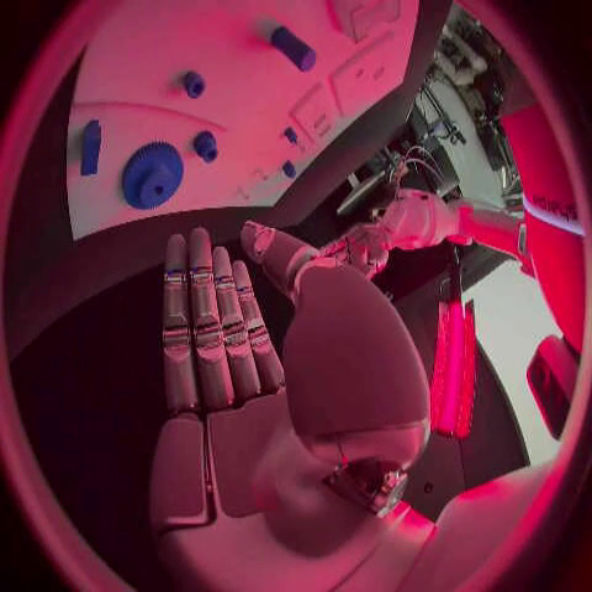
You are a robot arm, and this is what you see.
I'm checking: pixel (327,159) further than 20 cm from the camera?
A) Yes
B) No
A)
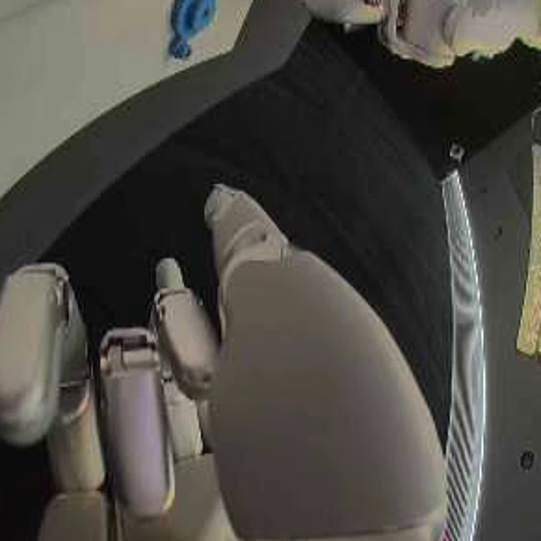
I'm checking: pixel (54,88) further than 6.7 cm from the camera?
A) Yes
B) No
A)
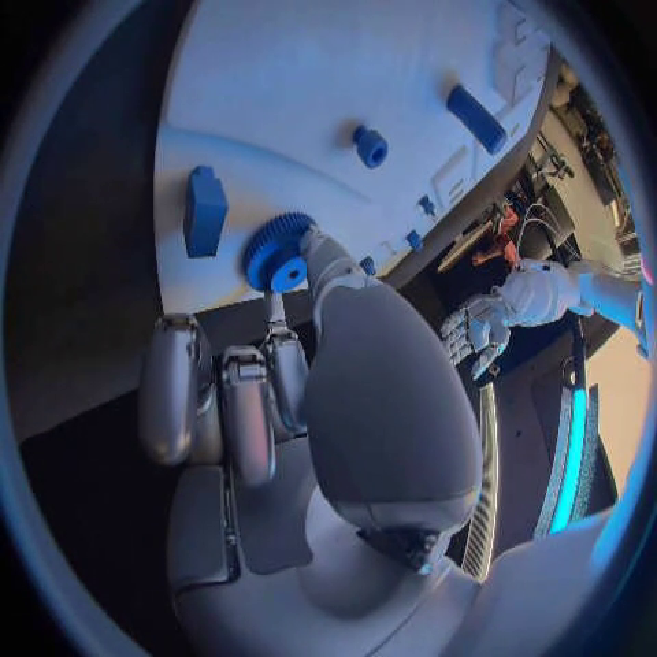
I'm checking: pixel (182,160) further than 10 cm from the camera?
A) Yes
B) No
B)
